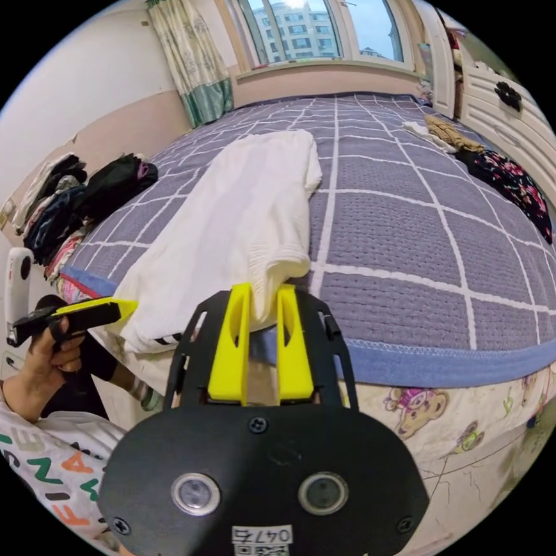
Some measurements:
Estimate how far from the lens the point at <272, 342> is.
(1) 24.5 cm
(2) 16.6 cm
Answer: 2
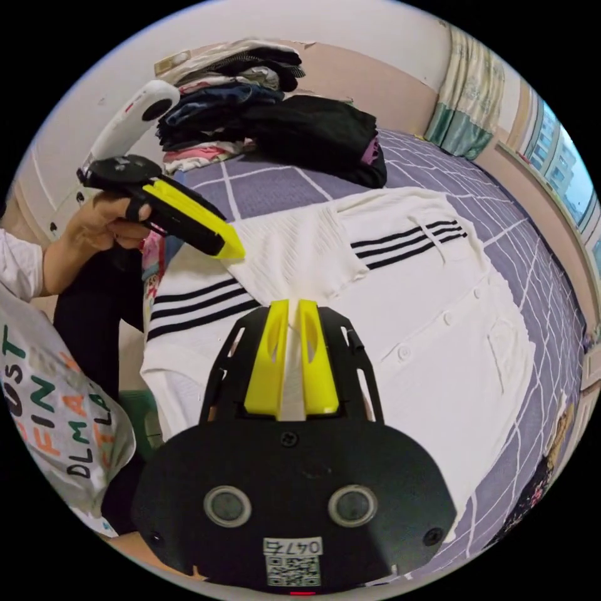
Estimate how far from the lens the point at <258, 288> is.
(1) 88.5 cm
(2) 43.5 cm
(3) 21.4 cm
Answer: 3
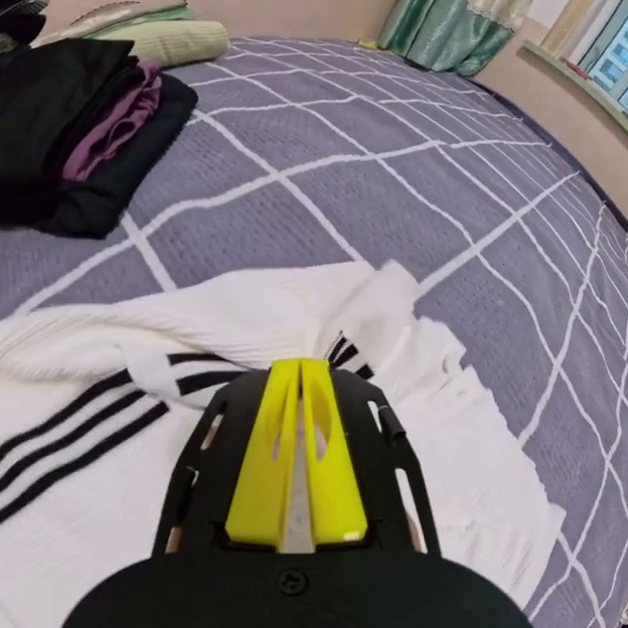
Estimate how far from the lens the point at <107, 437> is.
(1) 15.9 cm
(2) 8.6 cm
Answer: 1
